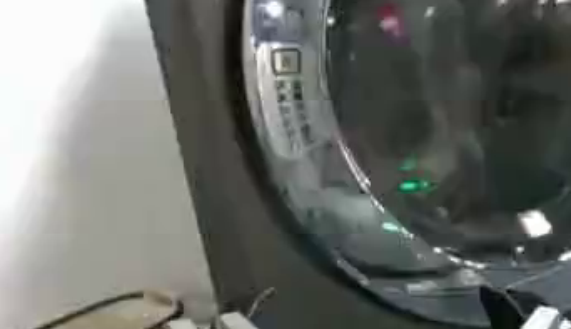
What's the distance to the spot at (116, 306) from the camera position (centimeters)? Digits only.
121.6
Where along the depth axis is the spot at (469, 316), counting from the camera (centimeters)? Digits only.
54.5
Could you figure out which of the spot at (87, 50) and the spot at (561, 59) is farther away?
spot at (87, 50)
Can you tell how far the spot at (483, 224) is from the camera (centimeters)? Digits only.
59.4
